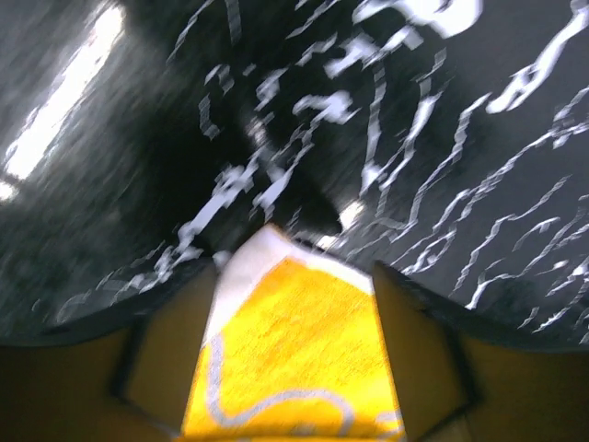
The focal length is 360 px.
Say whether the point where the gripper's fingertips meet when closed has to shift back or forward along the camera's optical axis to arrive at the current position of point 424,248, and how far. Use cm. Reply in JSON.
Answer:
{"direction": "forward", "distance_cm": 3.1}

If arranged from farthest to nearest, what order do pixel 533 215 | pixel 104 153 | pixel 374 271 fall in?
pixel 533 215
pixel 374 271
pixel 104 153

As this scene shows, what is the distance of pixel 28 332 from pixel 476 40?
0.21m

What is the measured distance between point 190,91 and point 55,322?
0.352 ft

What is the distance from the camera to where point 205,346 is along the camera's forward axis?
0.548ft

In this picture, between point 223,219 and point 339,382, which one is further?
point 339,382

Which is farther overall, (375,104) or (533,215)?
(533,215)

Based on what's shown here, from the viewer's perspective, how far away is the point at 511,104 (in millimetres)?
157

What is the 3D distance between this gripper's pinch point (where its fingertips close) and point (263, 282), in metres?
0.02

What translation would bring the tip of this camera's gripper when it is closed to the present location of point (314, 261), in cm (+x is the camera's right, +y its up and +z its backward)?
(1.0, 0.2, -1.5)

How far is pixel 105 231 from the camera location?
133 millimetres

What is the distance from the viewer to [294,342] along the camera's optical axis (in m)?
0.18

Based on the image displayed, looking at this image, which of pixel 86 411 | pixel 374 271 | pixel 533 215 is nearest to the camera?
pixel 86 411

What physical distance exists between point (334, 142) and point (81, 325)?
105 mm

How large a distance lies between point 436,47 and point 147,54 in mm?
105

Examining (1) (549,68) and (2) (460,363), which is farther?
(1) (549,68)

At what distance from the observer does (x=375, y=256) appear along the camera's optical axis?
174 millimetres

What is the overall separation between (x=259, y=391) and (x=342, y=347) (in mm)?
50

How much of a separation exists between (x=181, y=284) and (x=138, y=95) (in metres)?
0.06

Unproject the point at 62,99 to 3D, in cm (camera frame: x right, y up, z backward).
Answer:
(-7.3, 3.9, -11.1)

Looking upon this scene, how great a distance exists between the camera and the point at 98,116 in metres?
0.12

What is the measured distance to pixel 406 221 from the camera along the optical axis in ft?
0.56

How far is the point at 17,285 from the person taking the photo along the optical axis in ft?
0.44

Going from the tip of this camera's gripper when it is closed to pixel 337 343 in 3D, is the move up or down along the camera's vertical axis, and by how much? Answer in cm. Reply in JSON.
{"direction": "down", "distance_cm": 4.4}

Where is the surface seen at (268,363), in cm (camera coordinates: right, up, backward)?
(-1.4, -7.1, -18.3)

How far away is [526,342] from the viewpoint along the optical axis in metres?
0.07

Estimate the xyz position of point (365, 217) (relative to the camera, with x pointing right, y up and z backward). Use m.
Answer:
(0.032, 0.003, -0.162)
